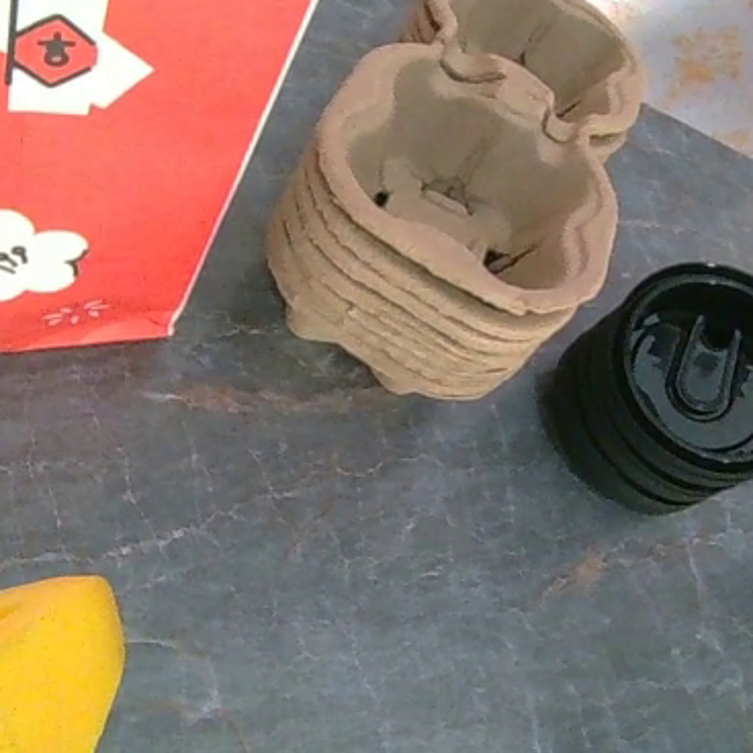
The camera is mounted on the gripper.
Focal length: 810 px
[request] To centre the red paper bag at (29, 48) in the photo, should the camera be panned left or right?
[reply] left
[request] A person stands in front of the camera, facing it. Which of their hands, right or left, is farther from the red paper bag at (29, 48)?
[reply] left
